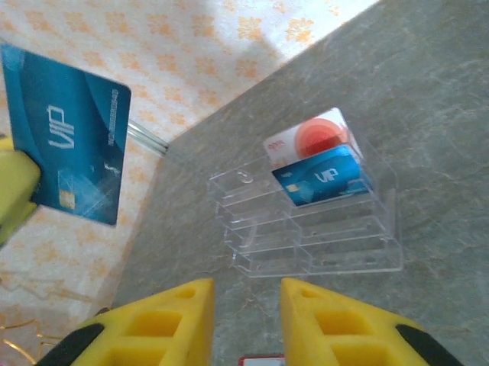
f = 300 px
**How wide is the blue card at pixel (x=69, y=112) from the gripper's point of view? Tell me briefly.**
0.054 meters

